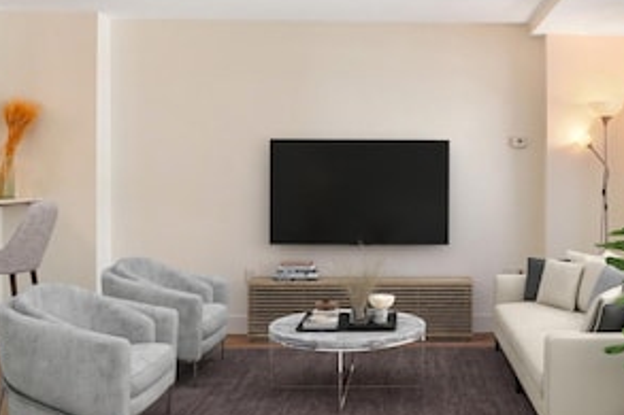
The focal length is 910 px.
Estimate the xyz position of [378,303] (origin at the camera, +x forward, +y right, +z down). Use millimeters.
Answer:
(5517, 404, 577)

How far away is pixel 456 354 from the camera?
21.9 feet

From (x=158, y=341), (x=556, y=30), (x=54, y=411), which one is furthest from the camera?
(x=556, y=30)

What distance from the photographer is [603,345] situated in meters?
4.04

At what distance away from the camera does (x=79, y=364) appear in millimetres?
4305

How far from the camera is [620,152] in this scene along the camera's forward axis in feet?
23.3

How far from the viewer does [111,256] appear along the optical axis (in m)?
7.89

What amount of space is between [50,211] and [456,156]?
125 inches

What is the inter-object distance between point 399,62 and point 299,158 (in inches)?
45.4

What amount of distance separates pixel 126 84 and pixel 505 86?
10.3 ft

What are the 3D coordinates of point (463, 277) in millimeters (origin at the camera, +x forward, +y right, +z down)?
(7523, 1261, 587)

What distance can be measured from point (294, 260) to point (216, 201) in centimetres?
82

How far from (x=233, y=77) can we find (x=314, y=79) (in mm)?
673

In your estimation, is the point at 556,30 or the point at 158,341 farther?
the point at 556,30

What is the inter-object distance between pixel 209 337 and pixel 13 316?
187 centimetres

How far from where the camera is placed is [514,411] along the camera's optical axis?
196 inches

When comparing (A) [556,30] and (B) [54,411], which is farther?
(A) [556,30]

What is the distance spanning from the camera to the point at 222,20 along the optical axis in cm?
771

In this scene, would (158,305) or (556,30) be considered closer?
(158,305)

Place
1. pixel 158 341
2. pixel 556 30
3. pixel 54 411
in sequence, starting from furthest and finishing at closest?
pixel 556 30 > pixel 158 341 > pixel 54 411

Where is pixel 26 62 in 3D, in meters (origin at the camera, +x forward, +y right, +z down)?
(7.67, -2.24, -1.16)

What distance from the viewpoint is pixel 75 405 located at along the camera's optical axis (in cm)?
434

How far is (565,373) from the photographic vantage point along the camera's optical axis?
4061mm
